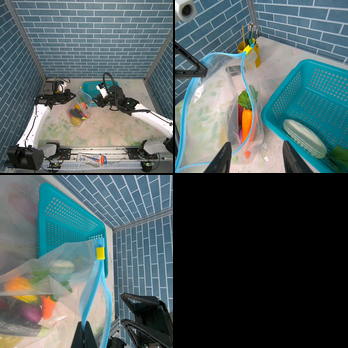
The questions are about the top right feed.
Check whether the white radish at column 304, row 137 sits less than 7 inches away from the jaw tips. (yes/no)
No
